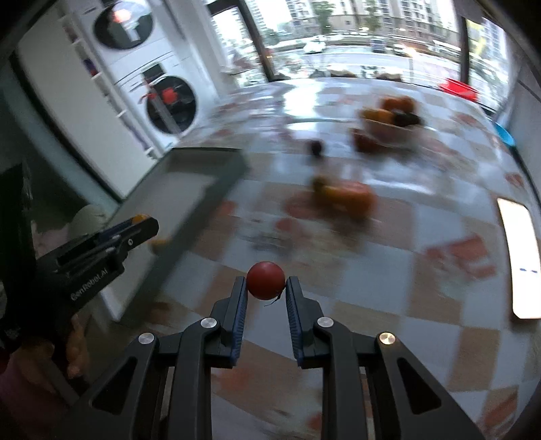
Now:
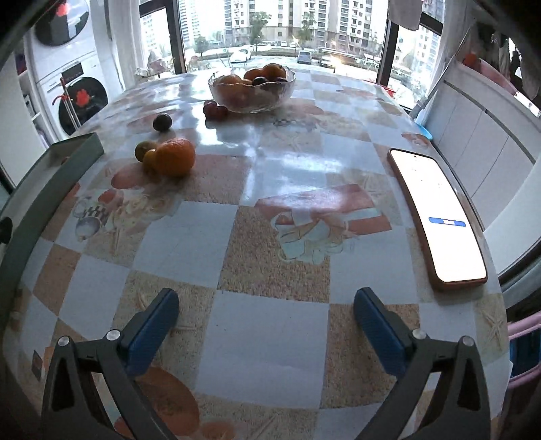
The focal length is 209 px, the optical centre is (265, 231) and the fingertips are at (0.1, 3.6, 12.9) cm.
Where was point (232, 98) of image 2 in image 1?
[379, 132]
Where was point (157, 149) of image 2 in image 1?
[343, 189]
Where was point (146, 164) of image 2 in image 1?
[322, 197]
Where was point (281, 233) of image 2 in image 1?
[440, 276]
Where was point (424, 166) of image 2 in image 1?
[519, 216]
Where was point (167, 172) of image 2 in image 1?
[354, 214]
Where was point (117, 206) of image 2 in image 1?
[300, 238]
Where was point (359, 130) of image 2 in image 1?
[477, 173]
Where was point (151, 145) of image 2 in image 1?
[327, 181]
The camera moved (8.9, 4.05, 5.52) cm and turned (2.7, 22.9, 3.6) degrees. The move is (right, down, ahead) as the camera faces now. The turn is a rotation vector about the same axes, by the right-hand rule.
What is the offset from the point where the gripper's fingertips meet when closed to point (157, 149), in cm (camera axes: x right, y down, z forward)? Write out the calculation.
Same point in image 1: (343, 189)
Lens distortion: too large to triangulate
Depth ≈ 15.4 cm
Right of the camera ≈ -9.3 cm
Down from the camera ≈ -7.1 cm
From the fingertips = (right, down, depth) - fingertips = (-9.3, -7.1, 15.4) - (0.1, 3.6, 12.9) = (-9.4, -10.7, 2.5) cm
Between the fingers? no
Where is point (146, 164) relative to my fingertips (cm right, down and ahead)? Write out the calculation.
Same point in image 1: (322, 197)
Lens distortion: too large to triangulate
Depth ≈ 17.0 cm
Right of the camera ≈ -11.5 cm
Down from the camera ≈ -6.4 cm
From the fingertips = (right, down, depth) - fingertips = (-11.5, -6.4, 17.0) - (0.1, 3.6, 12.9) = (-11.6, -10.0, 4.1) cm
Between the fingers? no
